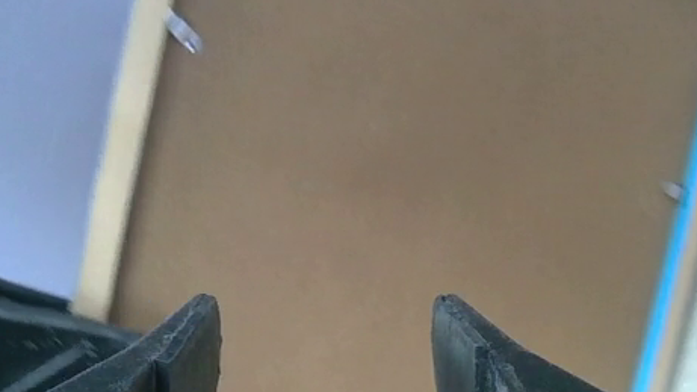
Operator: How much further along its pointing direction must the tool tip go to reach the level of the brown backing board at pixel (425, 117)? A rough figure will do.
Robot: Something like 17 centimeters.
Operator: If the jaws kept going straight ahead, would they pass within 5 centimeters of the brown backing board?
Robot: No
